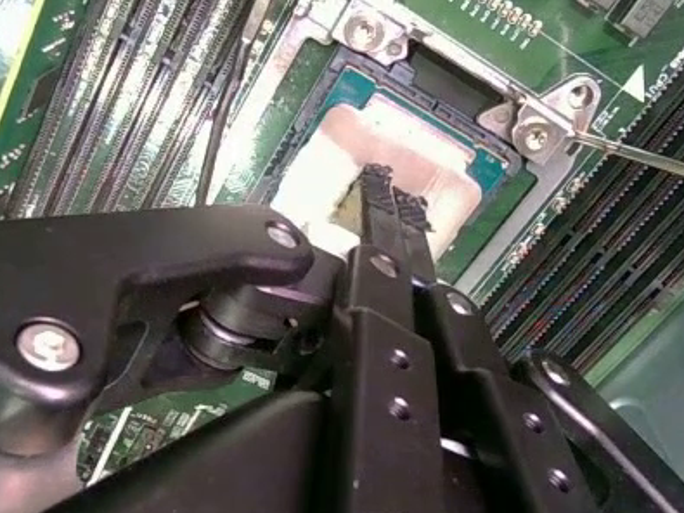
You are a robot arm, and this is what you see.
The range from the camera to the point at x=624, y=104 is 162 mm.
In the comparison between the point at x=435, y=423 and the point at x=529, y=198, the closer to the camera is the point at x=435, y=423.
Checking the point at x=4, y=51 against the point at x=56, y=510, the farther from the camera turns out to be the point at x=4, y=51.
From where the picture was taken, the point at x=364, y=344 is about 93 mm away.
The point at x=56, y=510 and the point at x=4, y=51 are 128 mm apart.
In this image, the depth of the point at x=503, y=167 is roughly 164 mm.
